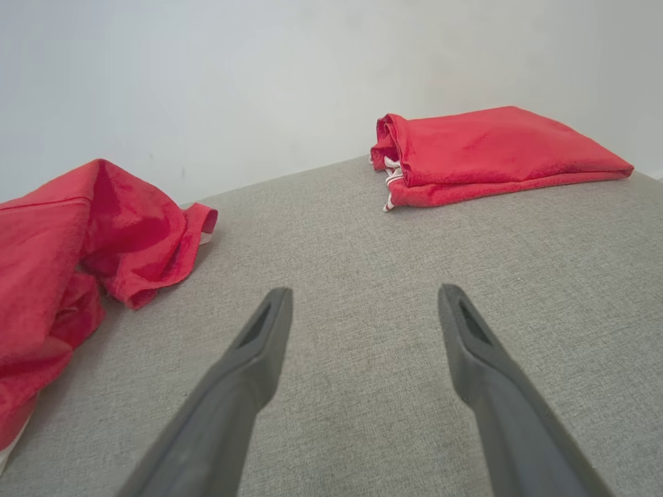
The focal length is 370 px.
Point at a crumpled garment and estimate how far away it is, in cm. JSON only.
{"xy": [13, 288], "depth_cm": 19.0}
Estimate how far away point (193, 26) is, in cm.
48.4
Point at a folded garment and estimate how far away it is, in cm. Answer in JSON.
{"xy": [489, 151], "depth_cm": 33.3}
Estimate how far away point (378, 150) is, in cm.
38.1
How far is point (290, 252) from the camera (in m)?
0.287
